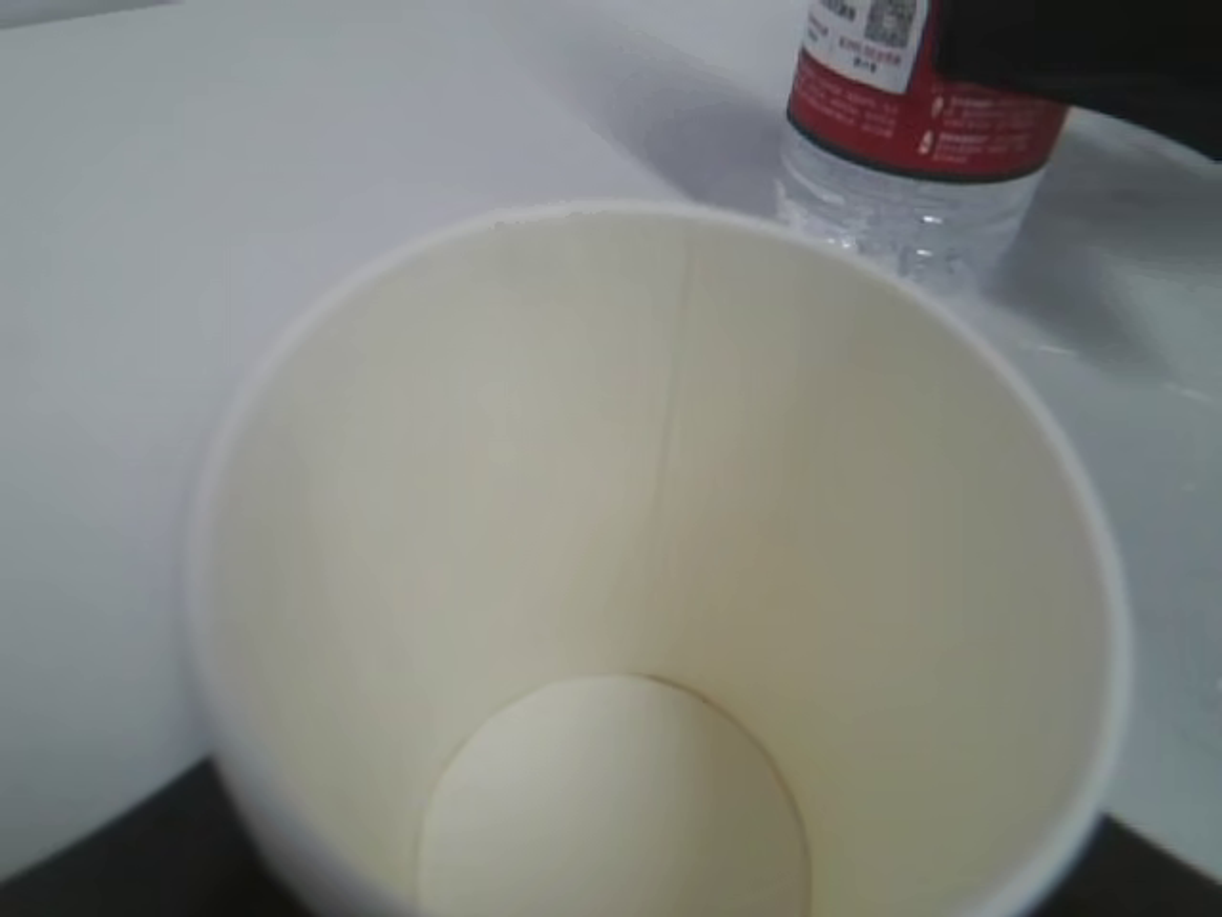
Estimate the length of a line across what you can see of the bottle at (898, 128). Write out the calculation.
Real span ≈ 6.6 cm
Edges: (795, 85), (1036, 186)
Span in the image = sqrt((1036 - 795)^2 + (186 - 85)^2) = 261 px
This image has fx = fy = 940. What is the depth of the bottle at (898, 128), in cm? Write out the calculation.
Distance from the camera = focal length * real span / span in the image = 940 * 6.6 / 261 = 23.8 cm
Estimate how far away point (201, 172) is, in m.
0.259
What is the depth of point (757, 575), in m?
0.134
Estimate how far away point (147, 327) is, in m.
0.207
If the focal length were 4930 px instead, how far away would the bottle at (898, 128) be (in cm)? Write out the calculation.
Distance from the camera = focal length * real span / span in the image = 4930 * 6.6 / 261 = 124.7 cm
